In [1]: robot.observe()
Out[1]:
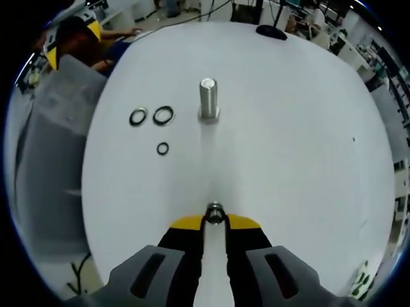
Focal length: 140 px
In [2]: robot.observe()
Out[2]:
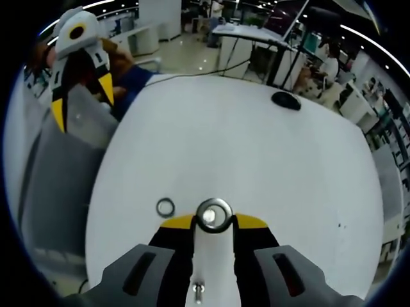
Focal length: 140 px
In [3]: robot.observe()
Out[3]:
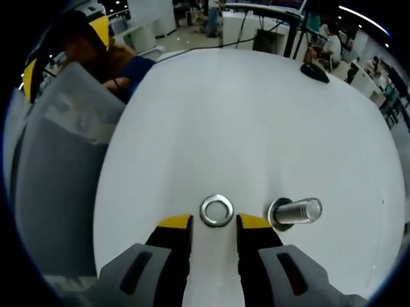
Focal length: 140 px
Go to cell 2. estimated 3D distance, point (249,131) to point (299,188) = 17 centimetres.
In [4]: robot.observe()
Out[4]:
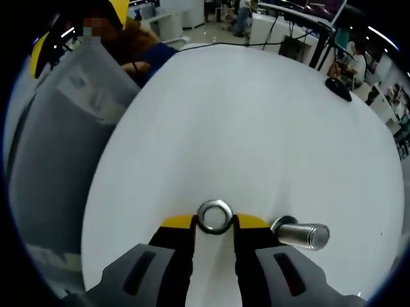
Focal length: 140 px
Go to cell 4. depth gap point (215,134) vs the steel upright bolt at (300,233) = 9 centimetres.
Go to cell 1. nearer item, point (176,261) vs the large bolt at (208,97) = Point (176,261).
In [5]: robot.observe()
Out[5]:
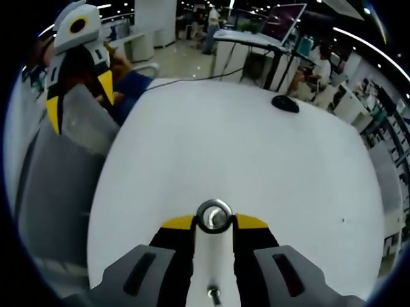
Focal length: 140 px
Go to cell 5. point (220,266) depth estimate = 16 centimetres.
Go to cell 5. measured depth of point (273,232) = 19 centimetres.
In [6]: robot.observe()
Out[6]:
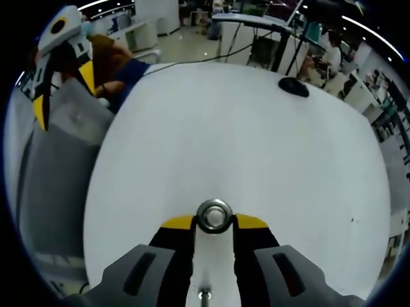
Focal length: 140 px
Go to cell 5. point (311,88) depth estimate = 136 centimetres.
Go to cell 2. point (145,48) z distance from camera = 207 centimetres.
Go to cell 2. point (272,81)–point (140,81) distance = 76 centimetres.
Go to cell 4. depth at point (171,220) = 9 centimetres.
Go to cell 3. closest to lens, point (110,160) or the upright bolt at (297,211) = The upright bolt at (297,211).
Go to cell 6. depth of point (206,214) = 13 centimetres.
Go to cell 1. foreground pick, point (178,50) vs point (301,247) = Point (301,247).
